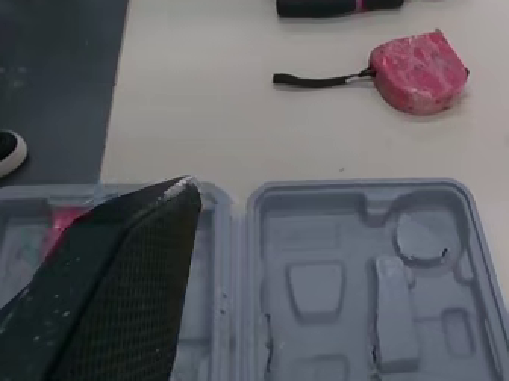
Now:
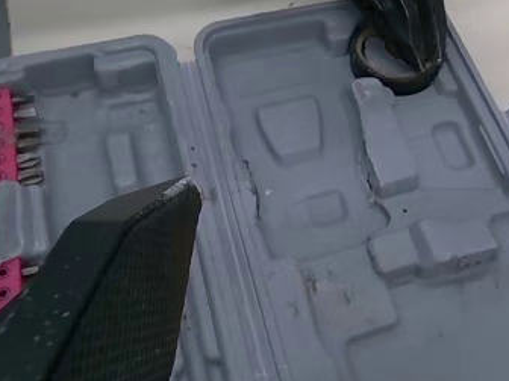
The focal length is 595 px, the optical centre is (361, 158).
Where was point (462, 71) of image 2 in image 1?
[479, 263]
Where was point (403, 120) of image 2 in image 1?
[417, 300]
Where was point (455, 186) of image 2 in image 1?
[451, 375]
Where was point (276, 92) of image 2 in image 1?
[310, 253]
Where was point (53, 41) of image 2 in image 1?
[135, 171]
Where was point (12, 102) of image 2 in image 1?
hidden
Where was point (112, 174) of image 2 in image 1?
hidden
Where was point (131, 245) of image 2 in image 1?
on the gripper
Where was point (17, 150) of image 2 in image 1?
hidden
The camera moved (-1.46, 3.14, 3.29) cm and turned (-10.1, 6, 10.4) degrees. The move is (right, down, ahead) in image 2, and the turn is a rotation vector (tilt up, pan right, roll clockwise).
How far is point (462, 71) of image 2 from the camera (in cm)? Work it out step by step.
Match in image 1: (479, 263)
Lens distortion: small
With the camera's turn undone = (479, 263) rotated by (10.1, -6, -10.4) degrees = (422, 140)
Parallax in y = 140 − 71 = 69 px
Pixels from centre = 140 − 158 = -18 px
Depth = (focal length × move down − pixels from centre × move ahead) / parallax = (595 × 3.14 − (-18) × 3.29) / 69 = (1868.3 − (-59.22)) / 69 = 1927.52 / 69 = 27.9 cm
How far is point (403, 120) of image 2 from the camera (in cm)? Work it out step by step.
Match in image 1: (417, 300)
Lens distortion: small
With the camera's turn undone = (417, 300) rotated by (10.1, -6, -10.4) degrees = (369, 186)
Parallax in y = 186 − 120 = 66 px
Pixels from centre = 186 − 158 = 28 px
Depth = (focal length × move down − pixels from centre × move ahead) / parallax = (595 × 3.14 − 28 × 3.29) / 66 = (1868.3 − 92.12) / 66 = 1776.18 / 66 = 26.9 cm
